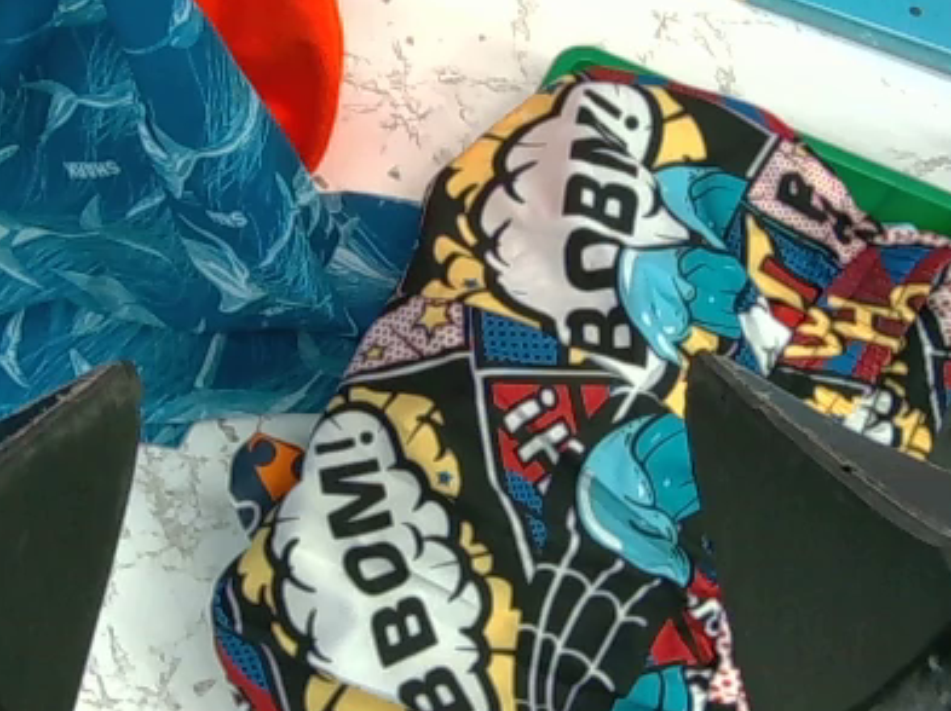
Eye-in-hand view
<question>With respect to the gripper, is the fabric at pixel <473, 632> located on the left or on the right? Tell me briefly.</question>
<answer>Right, no doubt.</answer>
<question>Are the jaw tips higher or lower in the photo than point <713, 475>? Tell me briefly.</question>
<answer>In the photo, the jaw tips appear higher than point <713, 475>.</answer>
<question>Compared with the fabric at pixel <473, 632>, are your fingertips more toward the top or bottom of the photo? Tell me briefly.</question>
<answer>The fingertips are closer to the top edge than the fabric at pixel <473, 632>.</answer>
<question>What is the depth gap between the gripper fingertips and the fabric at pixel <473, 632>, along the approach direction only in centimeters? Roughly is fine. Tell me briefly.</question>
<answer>4 cm more.</answer>
